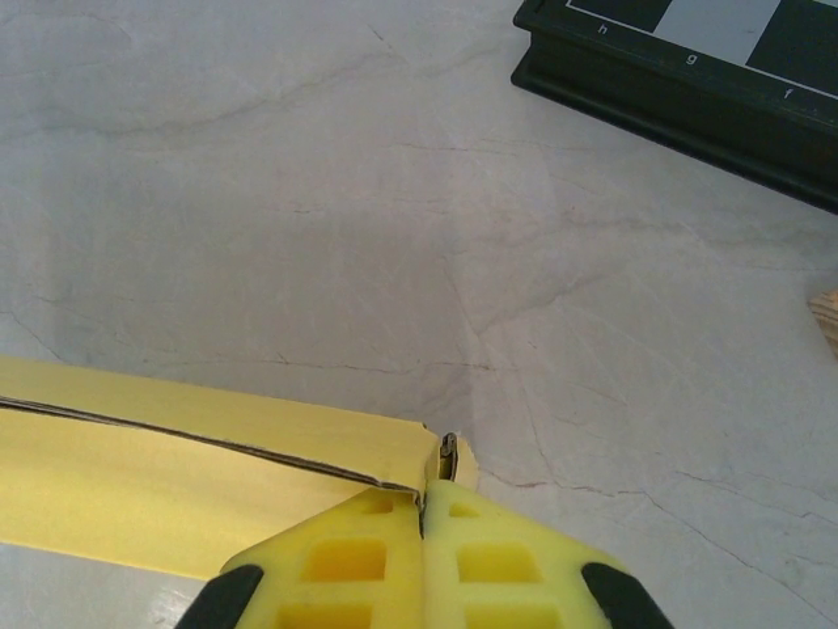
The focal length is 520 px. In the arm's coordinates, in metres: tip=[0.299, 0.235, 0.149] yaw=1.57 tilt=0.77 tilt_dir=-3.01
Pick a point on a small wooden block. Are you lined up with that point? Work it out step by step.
Small wooden block: pixel (825, 304)
Going straight down, the gripper lands at: (460, 489)
Error right in the picture ≈ 0.157 m
Error up in the picture ≈ 0.073 m
Picture right, in the arm's axes = (cos(yaw), sin(yaw)) = (cos(1.57), sin(1.57)) = (0.001, 1.000)
Picture up, in the arm's axes = (-sin(yaw), cos(yaw)) = (-1.000, 0.001)
Move = error right × picture right + error up × picture up = 0.157 × (0.001, 1.000) + 0.073 × (-1.000, 0.001) = (-0.073, 0.157) m
Goal = tip + move = (0.299, 0.235) + (-0.073, 0.157) = (0.226, 0.392) m
Length of the move = √((-0.073)² + 0.157²) = 0.173 m
Lined up (within 0.02 m)? 0.173 ≥ 0.02, so no
